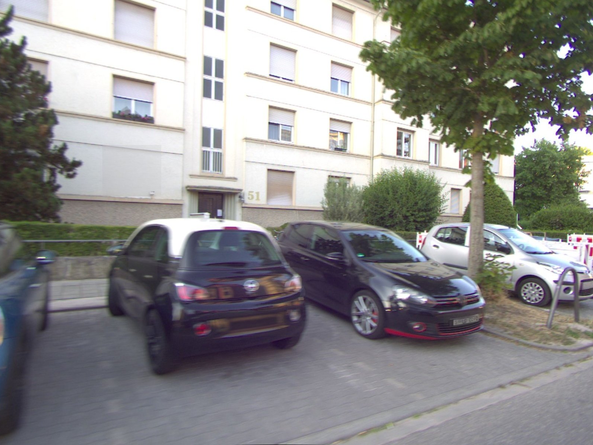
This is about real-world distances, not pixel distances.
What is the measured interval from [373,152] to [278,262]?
60.5 ft

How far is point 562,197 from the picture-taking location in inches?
1557

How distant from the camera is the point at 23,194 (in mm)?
8977

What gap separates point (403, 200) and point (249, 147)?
746cm

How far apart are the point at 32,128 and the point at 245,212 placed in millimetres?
9579

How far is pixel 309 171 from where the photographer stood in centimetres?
1934

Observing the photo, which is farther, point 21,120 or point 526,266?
point 21,120

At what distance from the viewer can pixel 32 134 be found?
29.4 ft

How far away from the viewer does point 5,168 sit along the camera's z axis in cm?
964

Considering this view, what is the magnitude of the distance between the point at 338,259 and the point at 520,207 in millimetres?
42547

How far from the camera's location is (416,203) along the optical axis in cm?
1517

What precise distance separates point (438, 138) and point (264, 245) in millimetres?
4670

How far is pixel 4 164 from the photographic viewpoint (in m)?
9.63

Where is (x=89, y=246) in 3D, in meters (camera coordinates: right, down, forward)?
(-4.65, 0.52, 8.02)

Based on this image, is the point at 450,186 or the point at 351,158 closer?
the point at 351,158

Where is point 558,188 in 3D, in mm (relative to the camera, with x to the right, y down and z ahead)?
(28478, -3580, 40944)

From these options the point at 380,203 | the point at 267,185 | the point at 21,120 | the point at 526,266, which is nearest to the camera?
the point at 526,266

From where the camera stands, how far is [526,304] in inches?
265

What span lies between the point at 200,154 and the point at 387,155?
1079cm

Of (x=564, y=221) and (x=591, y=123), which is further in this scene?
(x=564, y=221)

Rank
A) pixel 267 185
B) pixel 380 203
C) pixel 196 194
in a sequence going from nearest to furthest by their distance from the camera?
pixel 380 203 → pixel 196 194 → pixel 267 185

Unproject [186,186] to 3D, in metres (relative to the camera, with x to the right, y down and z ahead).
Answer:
(-4.83, -1.51, 15.87)

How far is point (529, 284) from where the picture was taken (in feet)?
24.3
